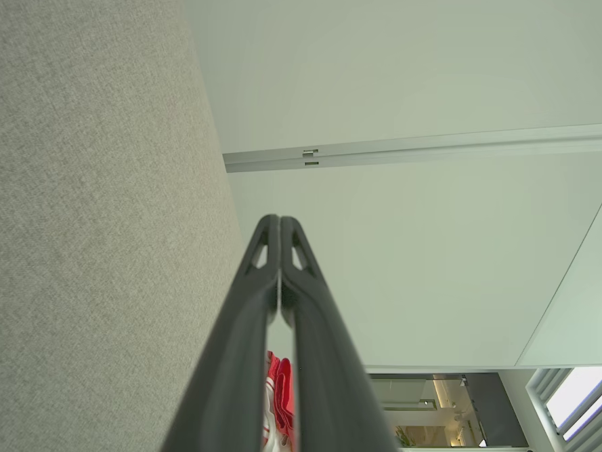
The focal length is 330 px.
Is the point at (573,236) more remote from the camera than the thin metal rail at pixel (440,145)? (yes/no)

yes

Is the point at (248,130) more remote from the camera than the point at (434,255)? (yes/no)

no

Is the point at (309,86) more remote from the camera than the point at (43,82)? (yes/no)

yes

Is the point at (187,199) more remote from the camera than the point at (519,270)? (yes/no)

no

